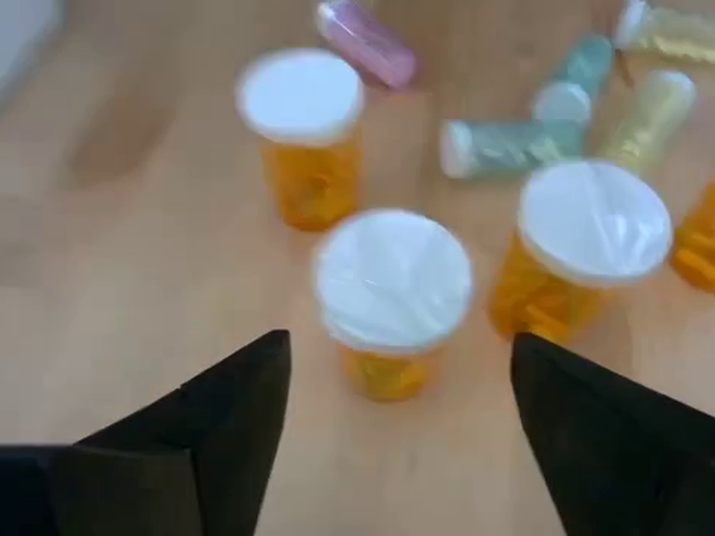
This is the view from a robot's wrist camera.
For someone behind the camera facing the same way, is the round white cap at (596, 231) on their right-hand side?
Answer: yes
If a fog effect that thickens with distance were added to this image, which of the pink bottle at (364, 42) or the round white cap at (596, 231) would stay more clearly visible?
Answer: the round white cap
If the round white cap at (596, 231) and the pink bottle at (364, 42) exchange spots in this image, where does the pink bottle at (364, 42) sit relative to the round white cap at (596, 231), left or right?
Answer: right
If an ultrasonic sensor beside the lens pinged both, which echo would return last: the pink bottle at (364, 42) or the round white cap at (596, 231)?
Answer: the pink bottle
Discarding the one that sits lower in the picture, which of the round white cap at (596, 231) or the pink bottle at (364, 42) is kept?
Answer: the pink bottle
